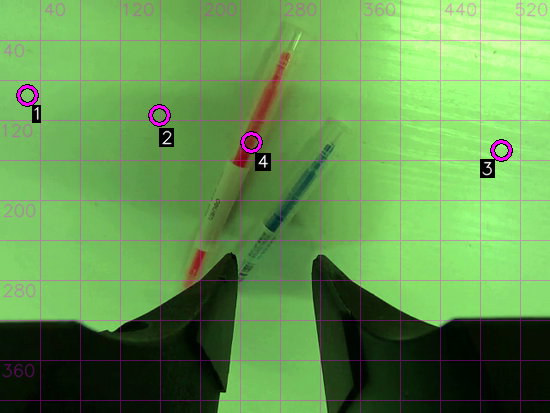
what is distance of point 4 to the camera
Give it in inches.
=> 5.3 in
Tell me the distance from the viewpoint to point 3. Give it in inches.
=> 4.8 in
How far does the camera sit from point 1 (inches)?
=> 5.6 in
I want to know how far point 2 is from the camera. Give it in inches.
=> 5.4 in
